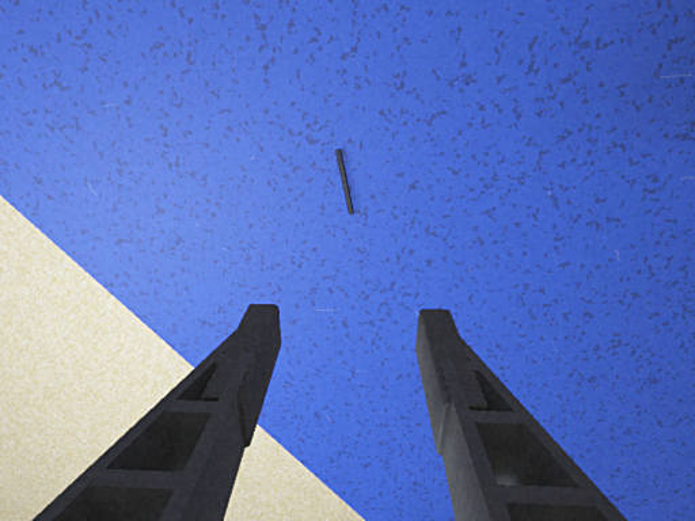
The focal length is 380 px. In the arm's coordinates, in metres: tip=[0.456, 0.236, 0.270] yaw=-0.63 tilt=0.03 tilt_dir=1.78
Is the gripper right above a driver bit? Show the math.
Driver bit: at (344, 181)
Spot straight below the gripper: (361, 186)
Offset right in the image ≈ -0.015 m
Offset up in the image ≈ 0.005 m
Image right, in the arm's axes = (cos(yaw), sin(yaw)) = (cos(-0.63), sin(-0.63)) = (0.808, -0.589)
Image up, in the arm's axes = (-sin(yaw), cos(yaw)) = (0.589, 0.808)
Move = offset right × image right + offset up × image up = -0.015 × (0.808, -0.589) + 0.005 × (0.589, 0.808) = (-0.009, 0.013) m
Target = tip + move = (0.456, 0.236) + (-0.009, 0.013) = (0.447, 0.249) m
Length of the move = √((-0.009)² + 0.013²) = 0.016 m
Lined up (within 0.02 m)? 0.016 < 0.02, so yes
